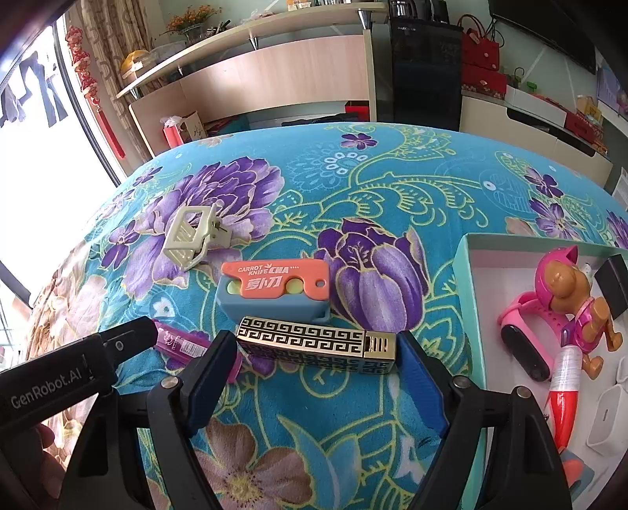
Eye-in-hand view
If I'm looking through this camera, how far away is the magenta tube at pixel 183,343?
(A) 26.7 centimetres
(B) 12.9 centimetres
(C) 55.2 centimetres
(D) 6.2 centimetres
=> B
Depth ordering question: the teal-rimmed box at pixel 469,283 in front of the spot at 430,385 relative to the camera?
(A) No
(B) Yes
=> A
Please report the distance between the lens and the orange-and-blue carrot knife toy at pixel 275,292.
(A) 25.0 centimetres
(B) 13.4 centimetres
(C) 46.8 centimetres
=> B
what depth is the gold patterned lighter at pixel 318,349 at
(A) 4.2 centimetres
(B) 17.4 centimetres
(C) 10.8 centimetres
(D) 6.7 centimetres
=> C
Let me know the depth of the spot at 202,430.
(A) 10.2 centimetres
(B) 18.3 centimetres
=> A
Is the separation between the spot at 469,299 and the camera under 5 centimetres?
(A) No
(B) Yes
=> A
